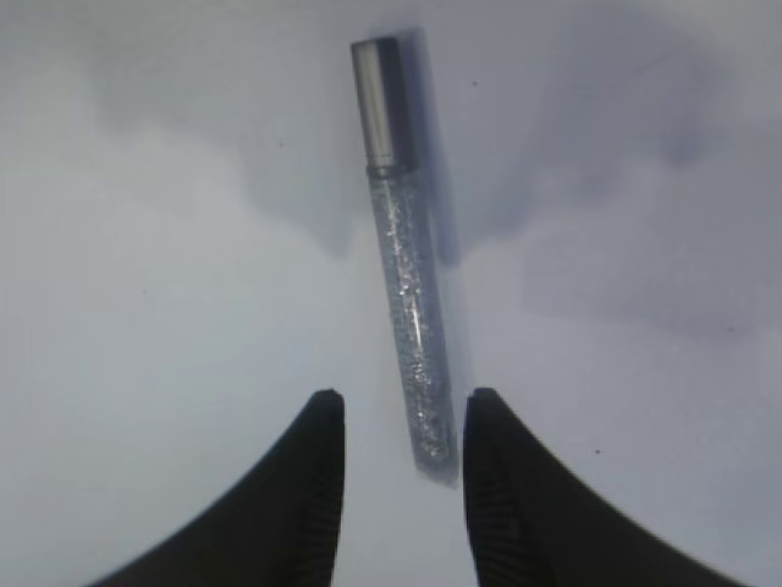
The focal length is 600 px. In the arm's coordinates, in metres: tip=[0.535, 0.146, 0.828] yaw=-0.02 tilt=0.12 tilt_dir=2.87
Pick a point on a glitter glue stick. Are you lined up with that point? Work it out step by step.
Glitter glue stick: at (403, 268)
Spot straight below the gripper: (421, 326)
Offset right in the picture ≈ -0.005 m
Offset up in the picture ≈ 0.017 m
Picture right, in the arm's axes = (cos(yaw), sin(yaw)) = (cos(-0.02), sin(-0.02)) = (1.000, -0.020)
Picture up, in the arm's axes = (-sin(yaw), cos(yaw)) = (0.020, 1.000)
Move = offset right * picture right + offset up * picture up = -0.005 * (1.000, -0.020) + 0.017 * (0.020, 1.000) = (-0.005, 0.017) m
New position = tip + move = (0.535, 0.146) + (-0.005, 0.017) = (0.530, 0.163) m
Length of the move = sqrt((-0.005)^2 + 0.017^2) = 0.018 m
Lined up (within 0.02 m)? 0.018 < 0.02, so yes
